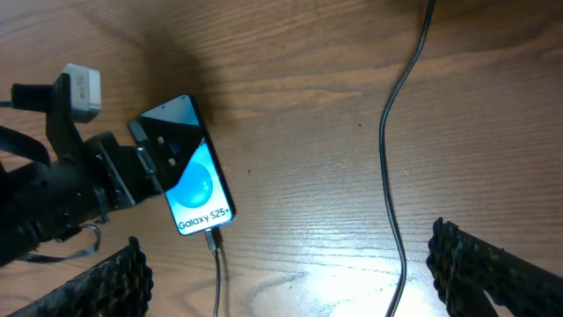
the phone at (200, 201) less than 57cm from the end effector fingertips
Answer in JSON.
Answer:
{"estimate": true}
